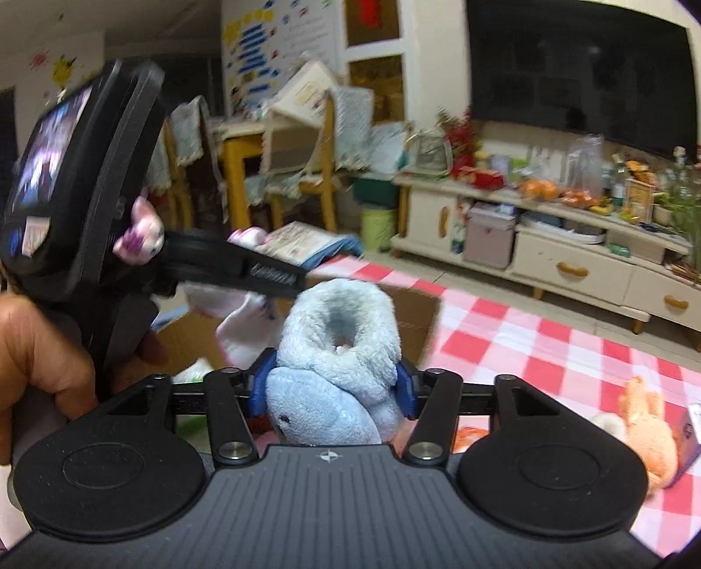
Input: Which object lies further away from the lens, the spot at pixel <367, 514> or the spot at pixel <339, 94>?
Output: The spot at pixel <339, 94>
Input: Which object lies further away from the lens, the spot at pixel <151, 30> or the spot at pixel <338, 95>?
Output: The spot at pixel <151, 30>
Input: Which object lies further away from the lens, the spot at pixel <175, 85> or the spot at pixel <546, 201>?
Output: The spot at pixel <175, 85>
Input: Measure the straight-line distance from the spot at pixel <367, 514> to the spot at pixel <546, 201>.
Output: Around 1.31 m
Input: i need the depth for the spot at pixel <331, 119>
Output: Around 1.36 m
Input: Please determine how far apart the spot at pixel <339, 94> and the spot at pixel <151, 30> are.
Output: Around 3.14 m
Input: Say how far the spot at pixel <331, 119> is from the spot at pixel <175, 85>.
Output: Around 2.89 m
